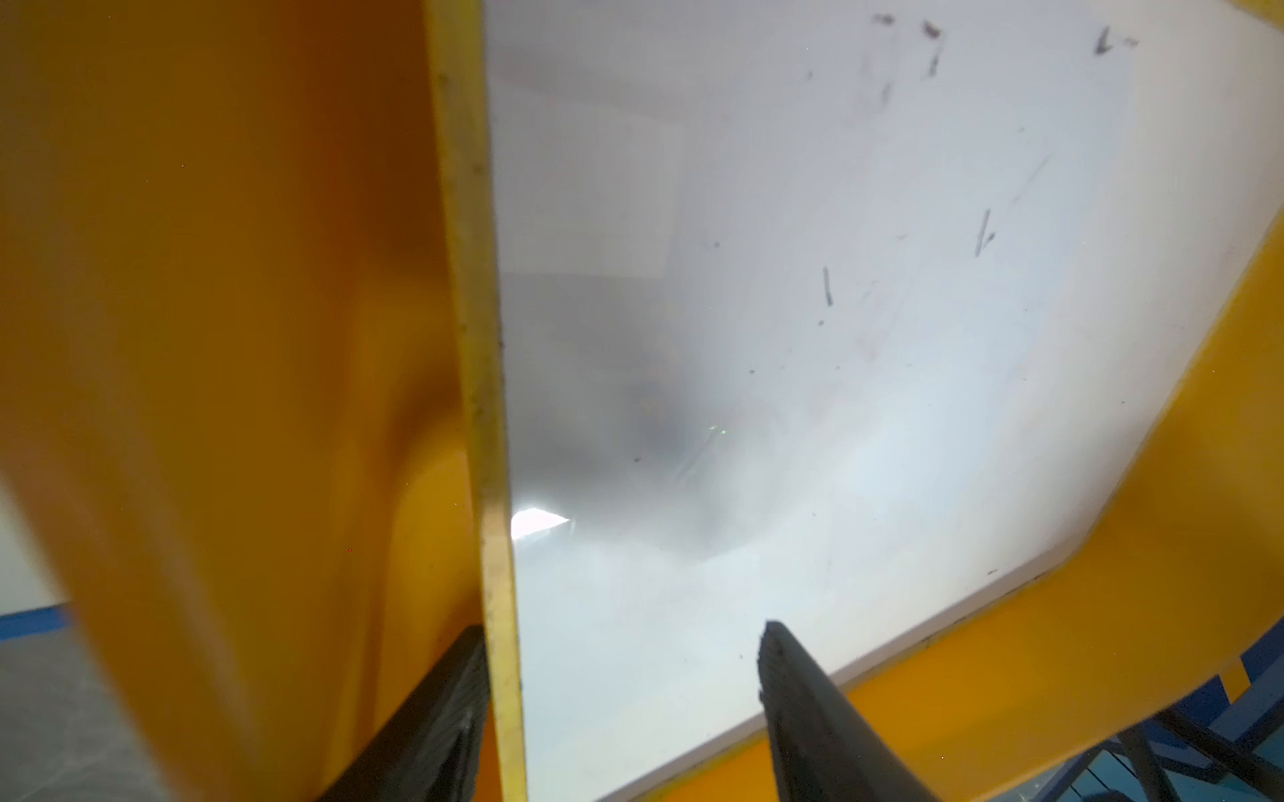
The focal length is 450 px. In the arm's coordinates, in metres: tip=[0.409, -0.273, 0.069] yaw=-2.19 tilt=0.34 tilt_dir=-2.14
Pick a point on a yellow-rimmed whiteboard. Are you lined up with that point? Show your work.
Yellow-rimmed whiteboard: pixel (834, 313)
Where the gripper would land: (603, 578)
Error right in the image ~ 0.050 m
Error up in the image ~ 0.060 m
Image right, in the arm's axes = (cos(yaw), sin(yaw)) = (cos(-2.19), sin(-2.19)) = (-0.580, -0.814)
Image up, in the arm's axes = (-sin(yaw), cos(yaw)) = (0.814, -0.580)
Move = error right * image right + error up * image up = 0.050 * (-0.580, -0.814) + 0.060 * (0.814, -0.580) = (0.020, -0.075) m
New position = tip + move = (0.409, -0.273) + (0.020, -0.075) = (0.429, -0.348) m
Distance to move = sqrt(0.020**2 + (-0.075)**2) = 0.078 m
Lined up (within 0.02 m)? 0.078 >= 0.02, so no
